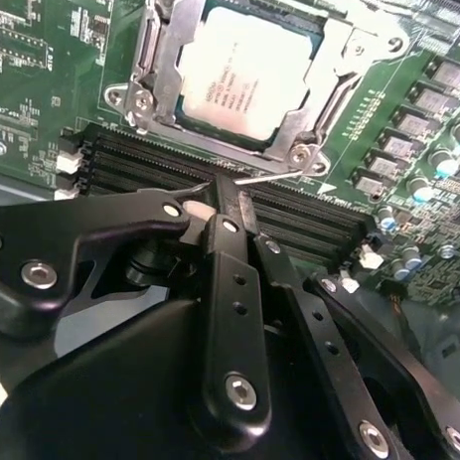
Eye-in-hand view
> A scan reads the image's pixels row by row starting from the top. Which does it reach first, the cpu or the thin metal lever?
the cpu
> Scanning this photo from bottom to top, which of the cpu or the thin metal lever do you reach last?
the cpu
